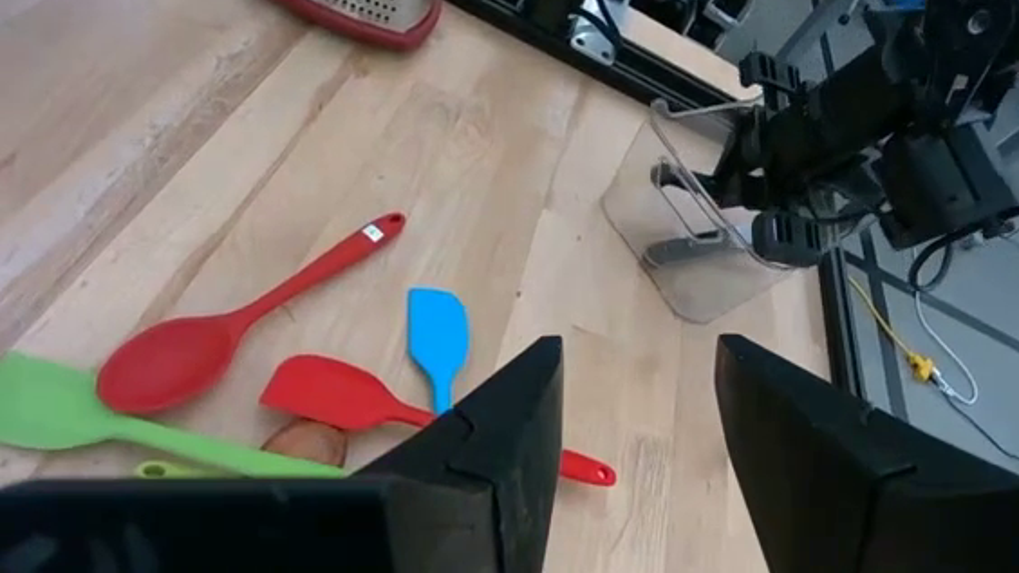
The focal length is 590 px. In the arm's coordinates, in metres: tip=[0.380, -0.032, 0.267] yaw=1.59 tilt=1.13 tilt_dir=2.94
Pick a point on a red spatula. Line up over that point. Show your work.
Red spatula: pixel (391, 403)
Going straight down, the gripper lands: below the image
Gap right in the image ≈ -0.022 m
Gap up in the image ≈ 0.100 m
Image right, in the arm's axes = (cos(yaw), sin(yaw)) = (cos(1.59), sin(1.59)) = (-0.019, 1.000)
Image up, in the arm's axes = (-sin(yaw), cos(yaw)) = (-1.000, -0.019)
Move = gap right × image right + gap up × image up = -0.022 × (-0.019, 1.000) + 0.100 × (-1.000, -0.019) = (-0.100, -0.024) m
Target = tip + move = (0.380, -0.032) + (-0.100, -0.024) = (0.280, -0.056) m
Length of the move = √((-0.100)² + (-0.024)²) = 0.103 m
Lined up before the move (within 0.02 m)? 0.103 ≥ 0.02, so no
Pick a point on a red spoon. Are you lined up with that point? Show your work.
Red spoon: pixel (235, 328)
Going straight down, the gripper lands: below the image
Gap right in the image ≈ -0.113 m
Gap up in the image ≈ 0.125 m
Image right, in the arm's axes = (cos(yaw), sin(yaw)) = (cos(1.59), sin(1.59)) = (-0.019, 1.000)
Image up, in the arm's axes = (-sin(yaw), cos(yaw)) = (-1.000, -0.019)
Move = gap right × image right + gap up × image up = -0.113 × (-0.019, 1.000) + 0.125 × (-1.000, -0.019) = (-0.123, -0.115) m
Target = tip + move = (0.380, -0.032) + (-0.123, -0.115) = (0.257, -0.147) m
Length of the move = √((-0.123)² + (-0.115)²) = 0.168 m
Lined up (within 0.02 m)? 0.168 ≥ 0.02, so no
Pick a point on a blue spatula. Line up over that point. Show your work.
Blue spatula: pixel (436, 337)
Going straight down, the gripper lands: below the image
Gap right in the image ≈ -0.003 m
Gap up in the image ≈ 0.157 m
Image right, in the arm's axes = (cos(yaw), sin(yaw)) = (cos(1.59), sin(1.59)) = (-0.019, 1.000)
Image up, in the arm's axes = (-sin(yaw), cos(yaw)) = (-1.000, -0.019)
Move = gap right × image right + gap up × image up = -0.003 × (-0.019, 1.000) + 0.157 × (-1.000, -0.019) = (-0.157, -0.006) m
Target = tip + move = (0.380, -0.032) + (-0.157, -0.006) = (0.223, -0.038) m
Length of the move = √((-0.157)² + (-0.006)²) = 0.157 m
Lined up before the move (within 0.02 m)? 0.157 ≥ 0.02, so no
